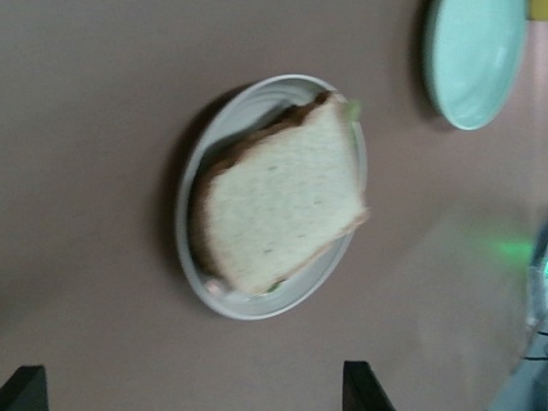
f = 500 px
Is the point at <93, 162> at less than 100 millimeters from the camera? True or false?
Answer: false
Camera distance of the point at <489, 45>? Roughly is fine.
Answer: about 608 millimeters
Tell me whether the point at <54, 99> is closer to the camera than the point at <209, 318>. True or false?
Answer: true
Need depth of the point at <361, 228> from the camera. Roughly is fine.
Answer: about 530 millimeters
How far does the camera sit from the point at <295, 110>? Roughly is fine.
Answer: about 407 millimeters
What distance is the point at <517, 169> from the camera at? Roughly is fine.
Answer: about 777 millimeters
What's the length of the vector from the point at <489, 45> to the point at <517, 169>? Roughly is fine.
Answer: about 242 millimeters
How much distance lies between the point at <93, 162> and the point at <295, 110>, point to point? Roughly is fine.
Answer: about 173 millimeters
